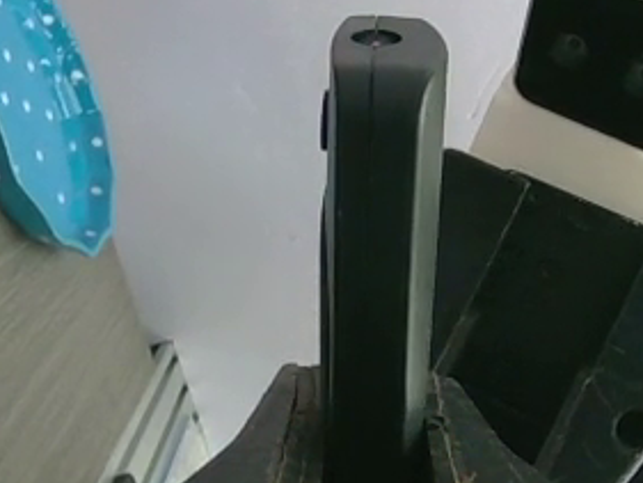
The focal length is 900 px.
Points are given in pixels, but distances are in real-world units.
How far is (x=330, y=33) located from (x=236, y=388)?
1.046 feet

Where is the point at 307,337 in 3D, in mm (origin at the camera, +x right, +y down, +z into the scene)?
(-11, 85, 794)

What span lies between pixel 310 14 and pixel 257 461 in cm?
65.2

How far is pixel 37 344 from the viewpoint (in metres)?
0.541

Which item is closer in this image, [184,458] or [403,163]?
[403,163]

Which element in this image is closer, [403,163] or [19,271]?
[403,163]

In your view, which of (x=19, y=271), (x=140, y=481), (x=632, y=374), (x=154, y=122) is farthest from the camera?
(x=154, y=122)

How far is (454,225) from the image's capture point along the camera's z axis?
0.646 feet

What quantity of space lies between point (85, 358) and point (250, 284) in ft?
0.658

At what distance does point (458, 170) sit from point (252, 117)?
553mm

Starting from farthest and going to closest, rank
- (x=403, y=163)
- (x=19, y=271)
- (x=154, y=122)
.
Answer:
1. (x=154, y=122)
2. (x=19, y=271)
3. (x=403, y=163)

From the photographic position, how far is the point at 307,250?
0.772 m

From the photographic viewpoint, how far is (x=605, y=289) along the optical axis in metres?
0.193

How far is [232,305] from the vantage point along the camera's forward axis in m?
0.784

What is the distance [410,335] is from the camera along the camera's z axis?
0.099m

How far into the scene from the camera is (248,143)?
74.6cm

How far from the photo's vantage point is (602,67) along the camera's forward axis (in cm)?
20.0

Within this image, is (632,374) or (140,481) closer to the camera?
(632,374)

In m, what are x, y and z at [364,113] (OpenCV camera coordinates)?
(0.004, -0.013, 0.090)

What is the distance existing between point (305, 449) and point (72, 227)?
52.6 cm

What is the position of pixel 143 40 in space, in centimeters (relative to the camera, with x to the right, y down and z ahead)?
(-13.8, -15.7, 72.3)

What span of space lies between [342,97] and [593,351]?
4.75 inches

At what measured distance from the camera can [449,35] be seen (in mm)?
723
